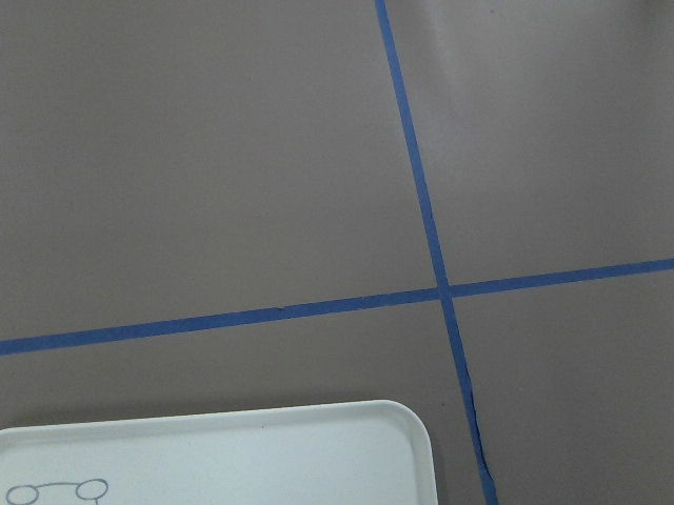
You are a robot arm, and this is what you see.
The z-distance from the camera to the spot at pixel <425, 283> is 39.8 centimetres.
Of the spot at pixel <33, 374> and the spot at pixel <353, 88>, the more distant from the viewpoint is the spot at pixel <353, 88>.
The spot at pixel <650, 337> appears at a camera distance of 41.8 centimetres.
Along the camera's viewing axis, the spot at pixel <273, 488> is 33.4 centimetres out.
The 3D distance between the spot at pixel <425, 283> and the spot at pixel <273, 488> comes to 19.0 centimetres.
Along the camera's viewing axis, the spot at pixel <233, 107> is 41.6 centimetres out.
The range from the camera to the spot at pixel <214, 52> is 42.9 centimetres.
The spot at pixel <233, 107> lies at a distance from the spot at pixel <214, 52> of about 5.8 centimetres.
